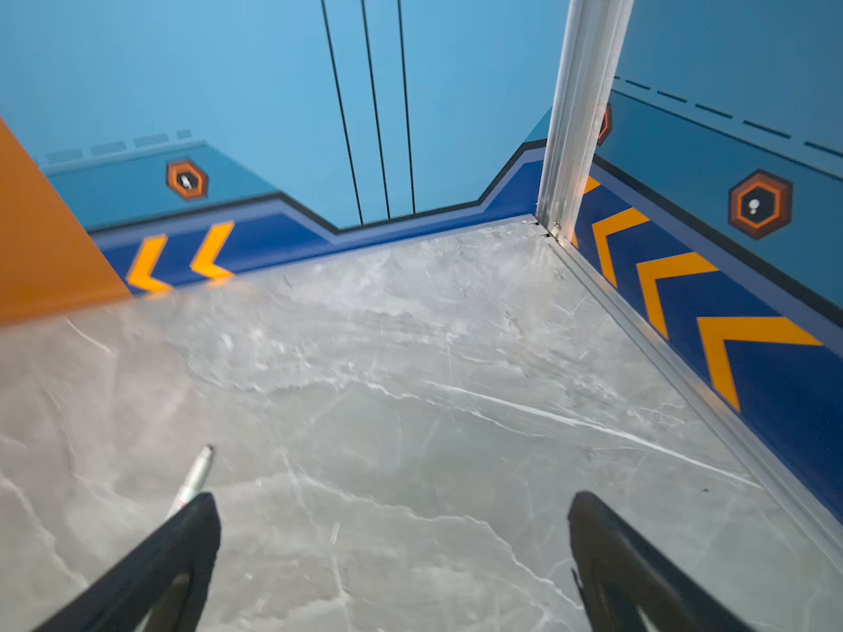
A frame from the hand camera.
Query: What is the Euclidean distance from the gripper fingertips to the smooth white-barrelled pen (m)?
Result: 0.248 m
